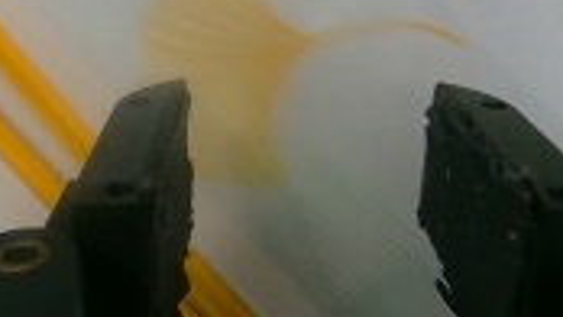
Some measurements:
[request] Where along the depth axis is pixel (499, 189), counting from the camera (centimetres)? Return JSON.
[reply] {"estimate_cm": 8.1}
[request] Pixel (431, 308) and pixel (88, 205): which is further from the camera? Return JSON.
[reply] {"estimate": "pixel (431, 308)"}
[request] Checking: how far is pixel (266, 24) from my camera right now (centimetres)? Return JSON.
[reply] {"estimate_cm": 15.1}
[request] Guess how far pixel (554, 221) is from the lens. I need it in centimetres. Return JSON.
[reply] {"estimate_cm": 7.3}
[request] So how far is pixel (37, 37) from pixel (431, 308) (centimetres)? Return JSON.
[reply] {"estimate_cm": 9.7}
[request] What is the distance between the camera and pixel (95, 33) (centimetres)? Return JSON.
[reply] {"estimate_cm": 14.8}
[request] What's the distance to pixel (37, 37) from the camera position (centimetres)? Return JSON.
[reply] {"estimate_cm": 14.7}
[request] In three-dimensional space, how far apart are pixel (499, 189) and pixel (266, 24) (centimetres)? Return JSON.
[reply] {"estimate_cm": 8.2}
